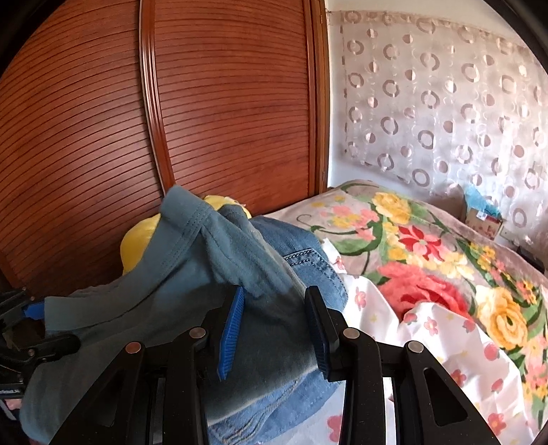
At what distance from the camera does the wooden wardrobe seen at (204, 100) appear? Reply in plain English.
From where the picture was taken, the wooden wardrobe seen at (204, 100) is about 68.0 cm away.
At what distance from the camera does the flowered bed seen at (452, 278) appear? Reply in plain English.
From where the picture was taken, the flowered bed seen at (452, 278) is about 52.4 cm away.
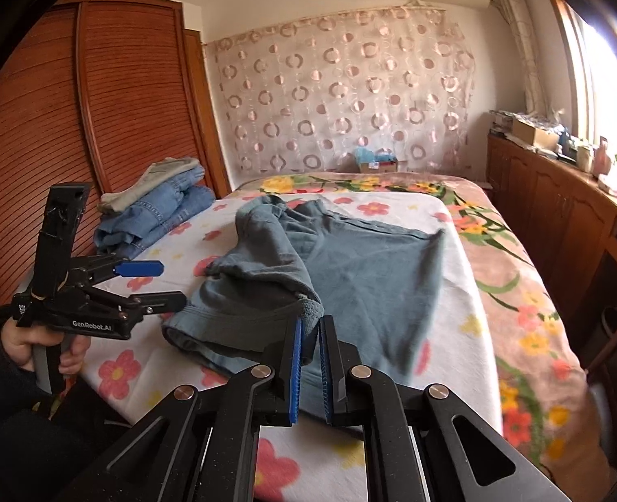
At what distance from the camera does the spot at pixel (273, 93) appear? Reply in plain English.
From where the picture was taken, the spot at pixel (273, 93) is about 186.5 cm away.
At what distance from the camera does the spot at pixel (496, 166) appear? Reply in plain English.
From where the picture was taken, the spot at pixel (496, 166) is about 150.0 cm away.
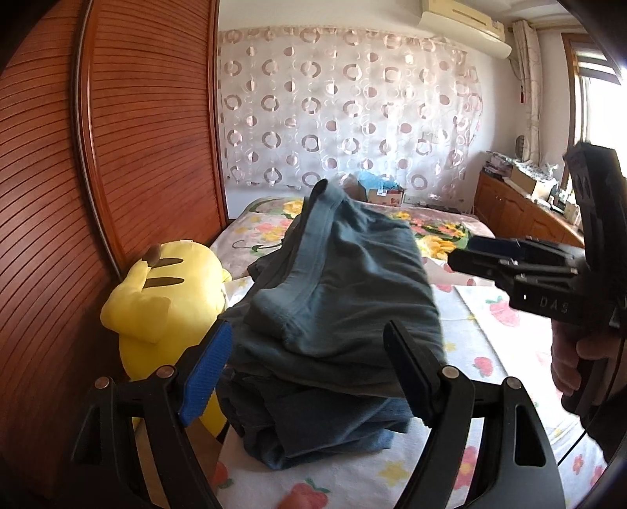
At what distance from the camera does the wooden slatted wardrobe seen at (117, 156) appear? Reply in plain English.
From where the picture was taken, the wooden slatted wardrobe seen at (117, 156) is about 42.9 cm away.
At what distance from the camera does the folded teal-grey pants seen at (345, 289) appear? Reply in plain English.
From where the picture was taken, the folded teal-grey pants seen at (345, 289) is about 19.4 cm away.
